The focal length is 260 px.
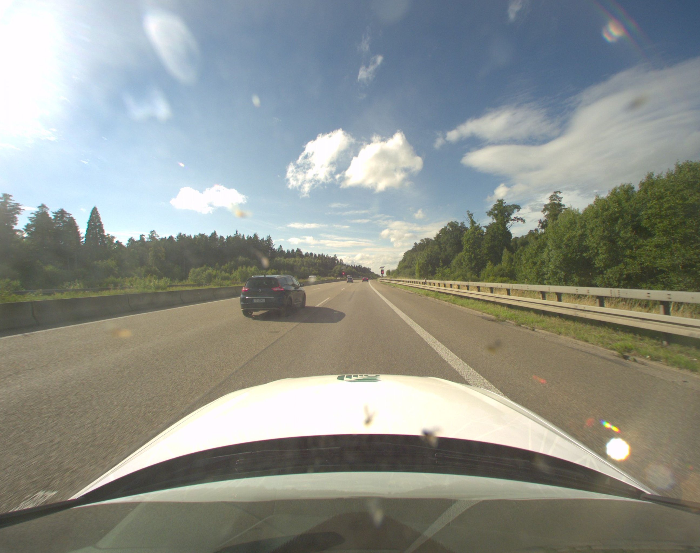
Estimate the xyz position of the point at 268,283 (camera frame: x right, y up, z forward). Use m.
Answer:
(-2.85, -0.29, 8.68)

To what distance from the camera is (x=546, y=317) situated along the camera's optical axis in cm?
810

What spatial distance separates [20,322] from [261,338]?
830cm

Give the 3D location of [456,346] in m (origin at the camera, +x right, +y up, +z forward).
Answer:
(2.15, -1.50, 5.55)

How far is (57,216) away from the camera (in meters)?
73.1

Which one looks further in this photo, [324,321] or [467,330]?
[324,321]

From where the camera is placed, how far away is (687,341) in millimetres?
4848

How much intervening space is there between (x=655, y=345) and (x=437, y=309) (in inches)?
281

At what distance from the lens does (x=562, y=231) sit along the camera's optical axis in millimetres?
24462

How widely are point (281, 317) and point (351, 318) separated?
109 inches

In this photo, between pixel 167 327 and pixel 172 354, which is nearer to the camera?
pixel 172 354

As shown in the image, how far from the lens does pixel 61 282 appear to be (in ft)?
186

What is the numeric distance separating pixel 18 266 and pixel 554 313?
3606 inches

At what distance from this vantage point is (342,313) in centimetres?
1120

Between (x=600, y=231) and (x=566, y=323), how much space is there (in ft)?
89.4

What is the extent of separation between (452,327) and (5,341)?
11.7 m

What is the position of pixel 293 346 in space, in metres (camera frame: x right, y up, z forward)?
(-1.37, -1.59, 5.90)

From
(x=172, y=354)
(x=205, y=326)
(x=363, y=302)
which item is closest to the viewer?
(x=172, y=354)

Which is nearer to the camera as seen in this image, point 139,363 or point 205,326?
point 139,363

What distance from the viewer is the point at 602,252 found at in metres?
21.6

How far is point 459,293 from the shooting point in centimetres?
1461

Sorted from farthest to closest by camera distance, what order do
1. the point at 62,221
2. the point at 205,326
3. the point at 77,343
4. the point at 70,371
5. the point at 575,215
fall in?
the point at 62,221
the point at 575,215
the point at 205,326
the point at 77,343
the point at 70,371

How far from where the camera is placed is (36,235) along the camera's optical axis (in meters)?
63.2
